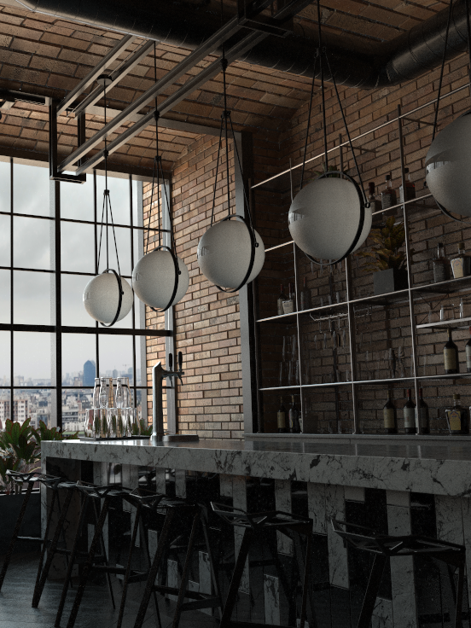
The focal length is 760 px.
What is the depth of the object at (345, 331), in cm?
571.2
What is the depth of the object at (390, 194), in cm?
528.2
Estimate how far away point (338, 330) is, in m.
5.503
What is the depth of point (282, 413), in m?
6.209
